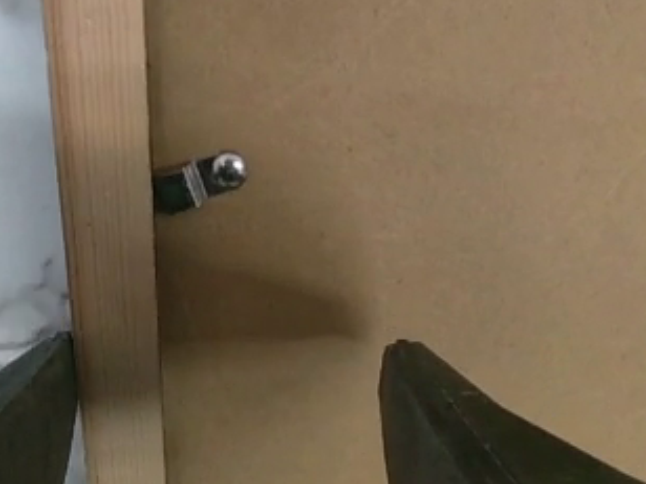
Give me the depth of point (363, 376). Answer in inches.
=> 7
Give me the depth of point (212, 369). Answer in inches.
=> 6
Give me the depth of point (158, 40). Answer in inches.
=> 5
